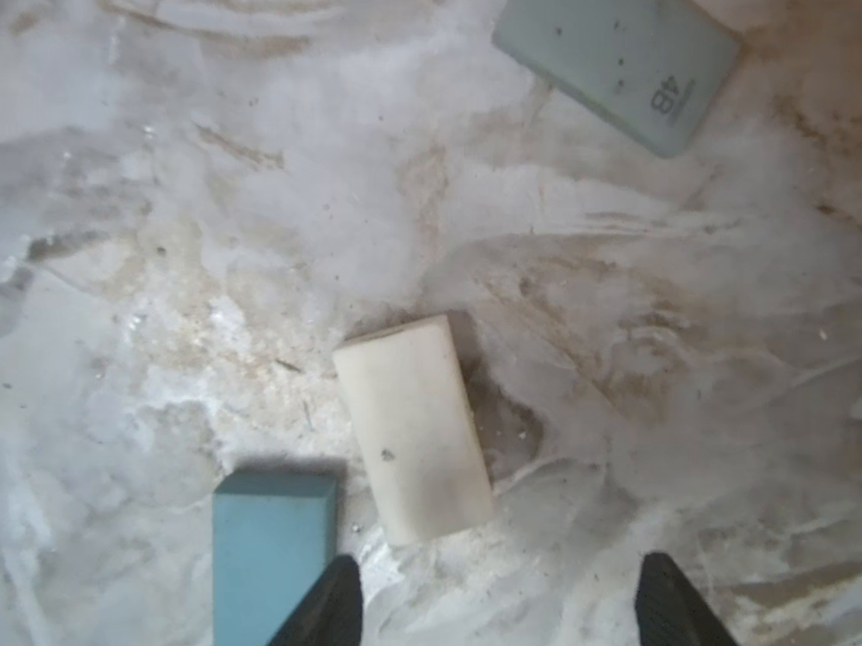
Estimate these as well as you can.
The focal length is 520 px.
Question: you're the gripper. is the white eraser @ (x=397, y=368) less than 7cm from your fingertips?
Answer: Yes

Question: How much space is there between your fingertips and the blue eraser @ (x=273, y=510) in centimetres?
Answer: 5cm

